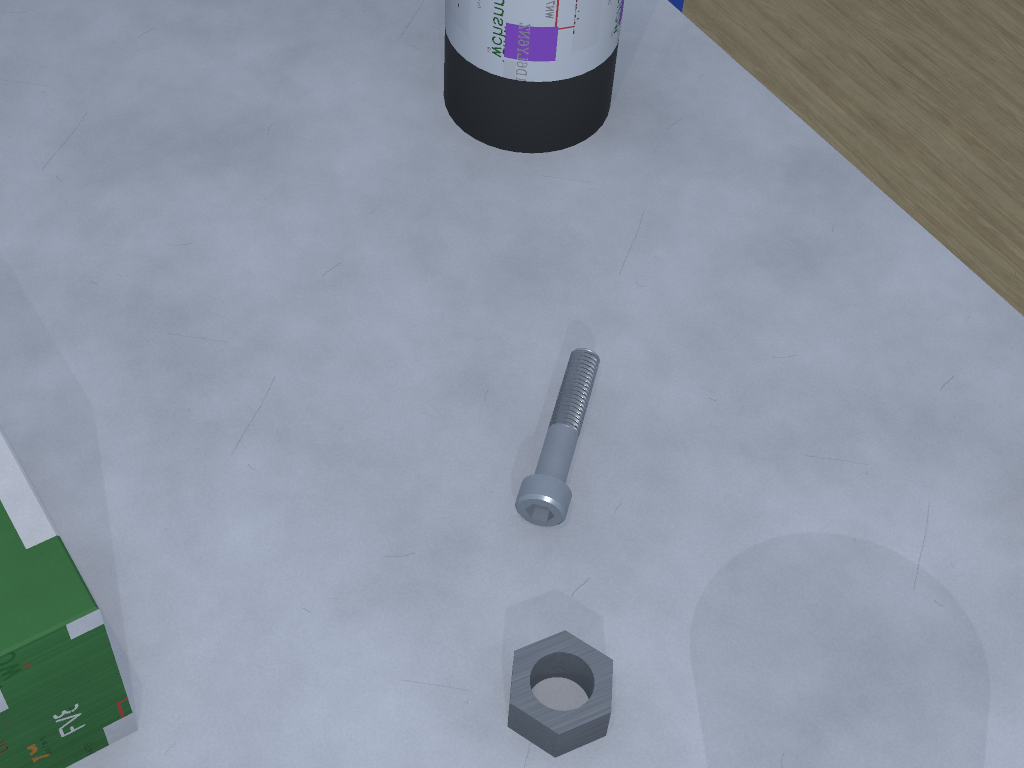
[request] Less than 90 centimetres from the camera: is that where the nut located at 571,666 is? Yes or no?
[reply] Yes.
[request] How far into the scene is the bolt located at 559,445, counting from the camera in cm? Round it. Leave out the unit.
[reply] 54
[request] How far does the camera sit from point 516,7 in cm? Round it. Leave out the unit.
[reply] 60
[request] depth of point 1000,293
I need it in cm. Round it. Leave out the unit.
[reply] 192
